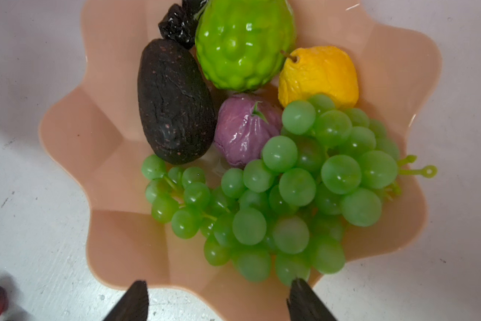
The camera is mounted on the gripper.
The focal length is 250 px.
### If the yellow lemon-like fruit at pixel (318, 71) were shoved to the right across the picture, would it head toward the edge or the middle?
The edge.

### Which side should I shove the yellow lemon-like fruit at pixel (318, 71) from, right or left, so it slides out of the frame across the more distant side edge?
Right.

